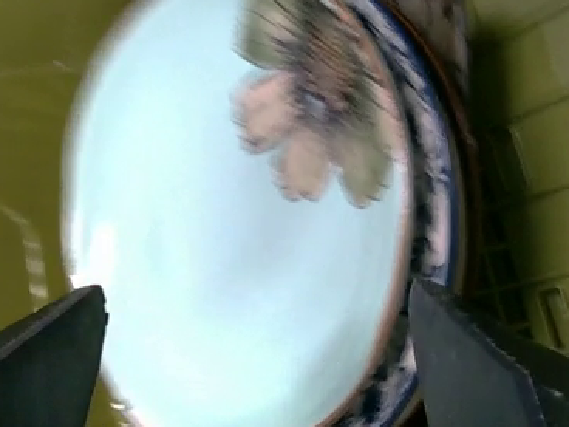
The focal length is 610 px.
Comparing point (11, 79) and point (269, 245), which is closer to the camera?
point (269, 245)

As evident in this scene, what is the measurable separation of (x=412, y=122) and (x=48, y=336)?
0.126 metres

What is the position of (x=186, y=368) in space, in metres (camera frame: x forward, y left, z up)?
(0.251, 0.040, -0.064)

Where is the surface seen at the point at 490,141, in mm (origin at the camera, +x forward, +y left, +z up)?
(247, -83, 29)

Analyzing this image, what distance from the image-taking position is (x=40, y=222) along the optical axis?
1.239 feet

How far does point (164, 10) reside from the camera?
24.5 cm

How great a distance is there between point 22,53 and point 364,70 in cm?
21.0

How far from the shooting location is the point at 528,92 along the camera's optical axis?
0.238 metres

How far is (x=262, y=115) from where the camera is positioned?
9.35 inches

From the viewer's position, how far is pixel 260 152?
236 millimetres

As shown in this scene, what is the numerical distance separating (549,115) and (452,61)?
0.049 metres

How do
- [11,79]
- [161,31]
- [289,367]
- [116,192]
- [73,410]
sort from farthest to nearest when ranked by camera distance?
[11,79]
[116,192]
[161,31]
[289,367]
[73,410]

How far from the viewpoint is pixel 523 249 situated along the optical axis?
9.32 inches

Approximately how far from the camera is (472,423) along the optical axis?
4.08 inches

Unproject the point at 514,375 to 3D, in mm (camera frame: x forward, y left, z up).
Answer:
(88, -33, -23)

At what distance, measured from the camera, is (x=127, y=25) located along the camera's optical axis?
25.9 cm

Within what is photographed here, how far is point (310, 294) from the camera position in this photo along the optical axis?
21.7cm

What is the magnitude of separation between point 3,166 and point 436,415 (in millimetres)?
314

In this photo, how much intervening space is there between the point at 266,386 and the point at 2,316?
0.649 ft

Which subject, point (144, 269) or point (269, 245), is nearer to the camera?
point (269, 245)

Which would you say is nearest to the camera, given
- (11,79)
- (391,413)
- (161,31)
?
(391,413)

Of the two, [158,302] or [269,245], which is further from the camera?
[158,302]

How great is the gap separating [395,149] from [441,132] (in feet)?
0.051
